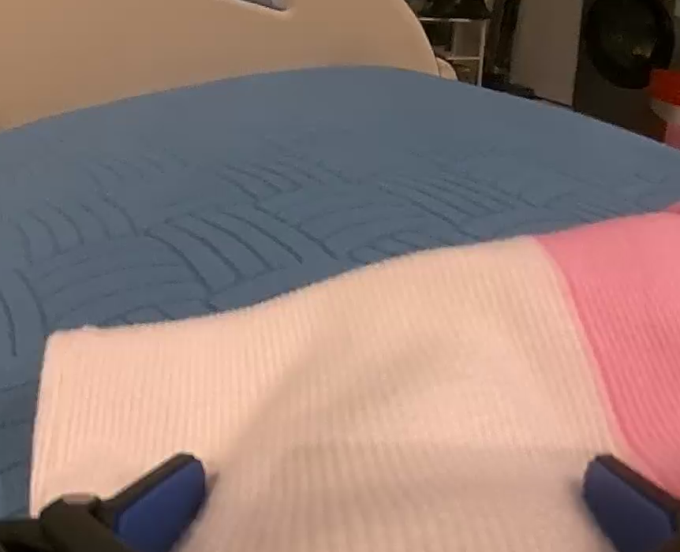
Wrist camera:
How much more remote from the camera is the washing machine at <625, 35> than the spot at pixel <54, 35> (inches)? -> 64.5
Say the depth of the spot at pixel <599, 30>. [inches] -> 103.9
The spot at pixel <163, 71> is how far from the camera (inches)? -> 39.9
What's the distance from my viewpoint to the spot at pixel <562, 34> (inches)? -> 112.4
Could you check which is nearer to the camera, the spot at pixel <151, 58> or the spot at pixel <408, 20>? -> spot at pixel <151, 58>
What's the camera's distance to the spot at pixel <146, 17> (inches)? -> 37.6
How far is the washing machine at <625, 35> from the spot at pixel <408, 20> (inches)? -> 78.5
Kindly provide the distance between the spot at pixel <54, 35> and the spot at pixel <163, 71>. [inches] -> 8.8
